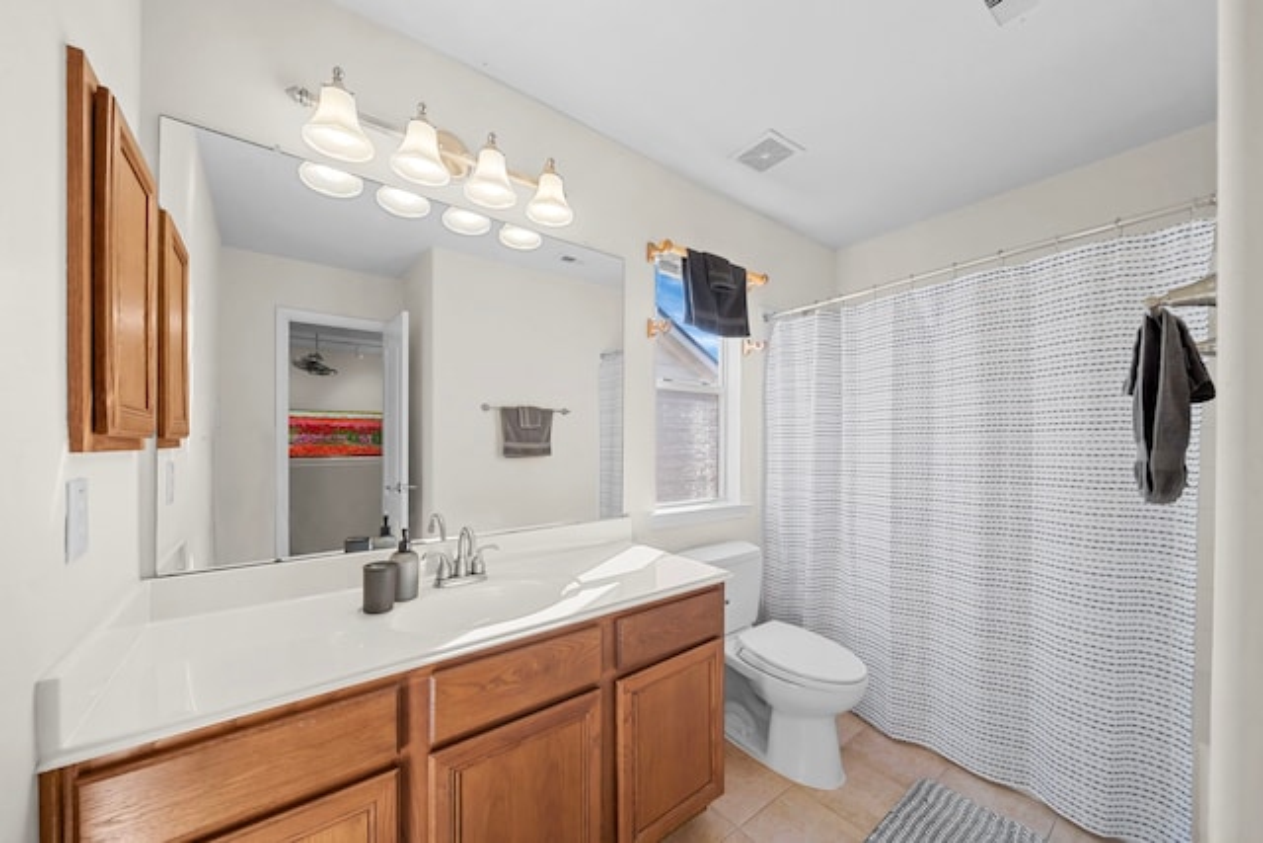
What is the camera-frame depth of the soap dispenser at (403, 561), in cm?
131.9
